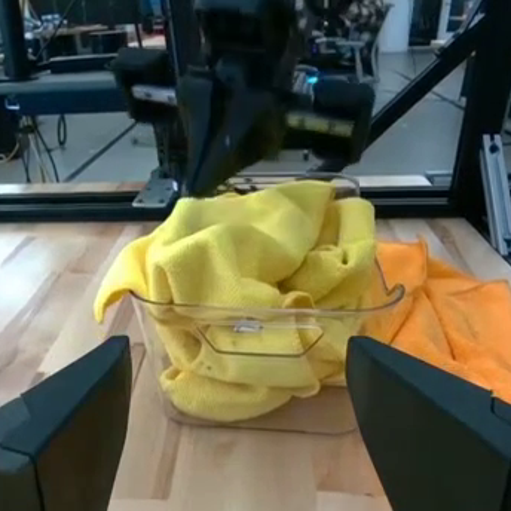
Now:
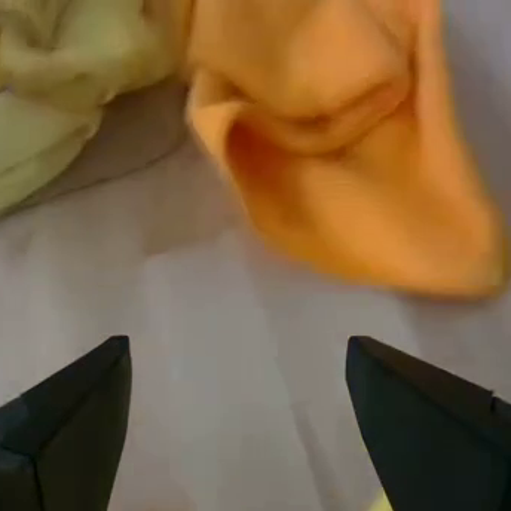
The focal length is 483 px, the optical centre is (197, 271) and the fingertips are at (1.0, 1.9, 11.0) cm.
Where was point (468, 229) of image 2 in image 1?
out of view
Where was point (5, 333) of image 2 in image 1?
[202, 502]
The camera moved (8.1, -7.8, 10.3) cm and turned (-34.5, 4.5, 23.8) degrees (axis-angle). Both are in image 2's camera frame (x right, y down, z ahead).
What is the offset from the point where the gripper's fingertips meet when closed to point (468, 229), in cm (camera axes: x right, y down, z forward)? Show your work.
In image 1: out of view, so can't triangulate
Depth ~ 15.5 cm
Right of the camera = (x - centre x) * depth / focal length = (468 - 197) * 15.5 / 483 = 8.7 cm
Down from the camera = (y - centre y) * depth / focal length = (229 - 271) * 15.5 / 483 = -1.3 cm
Offset = (right, down, depth) - fingertips = (8.7, -1.3, 15.5) - (1.0, 1.9, 11.0) = (7.7, -3.2, 4.5) cm
Between the fingers? no
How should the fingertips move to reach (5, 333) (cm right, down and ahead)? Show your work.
In image 1: (202, 502)
Lens distortion: small
Corrected for the turn = (202, 502) rotated by (34.5, -4.5, -23.8) degrees = (192, 191)
Parallax in x = 192 - 5 = 187 px
Pixels from centre = 192 - 197 = -5 px
Depth = (focal length * move right - pixels from centre * move ahead) / parallax = (483 * 8.1 - (-5) * 10.3) / 187 = (3912.3 - (-51.5)) / 187 = 3963.8 / 187 = 21.2 cm
Right of the camera = (x - centre x) * depth / focal length = (5 - 197) * 21.2 / 483 = -8.4 cm
Down from the camera = (y - centre y) * depth / focal length = (333 - 271) * 21.2 / 483 = 2.7 cm
Offset = (right, down, depth) - fingertips = (-8.4, 2.7, 21.2) - (1.0, 1.9, 11.0) = (-9.4, 0.8, 10.2) cm
Between the fingers? no
